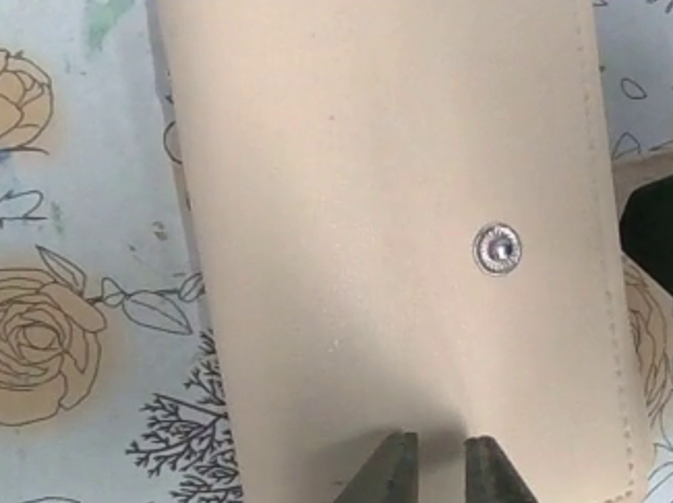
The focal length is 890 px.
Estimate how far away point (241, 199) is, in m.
0.142
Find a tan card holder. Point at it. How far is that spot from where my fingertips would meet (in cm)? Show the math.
Where the fingertips would meet: pixel (442, 457), depth ≈ 14.9 cm
Tan card holder: pixel (388, 96), depth ≈ 14.8 cm
Ahead = object depth − fingertip depth = 14.8 − 14.9 = -0.1 cm
Right of the fingertips ≈ -0.9 cm
Down from the fingertips ≈ -6.0 cm
Straight-line distance = √(ahead² + right² + down²) = √((-0.1)² + (-0.9)² + (-6.0)²) = 6.1 cm
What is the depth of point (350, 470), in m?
0.149
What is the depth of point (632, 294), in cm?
18.3
